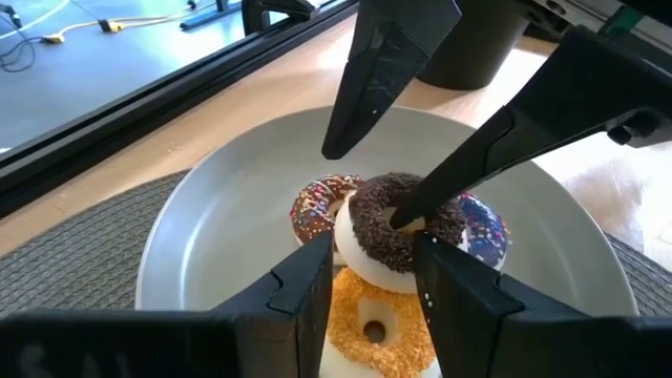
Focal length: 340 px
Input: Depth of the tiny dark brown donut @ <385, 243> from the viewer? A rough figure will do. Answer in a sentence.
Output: From where the picture was taken, the tiny dark brown donut @ <385, 243> is about 11 centimeters away.
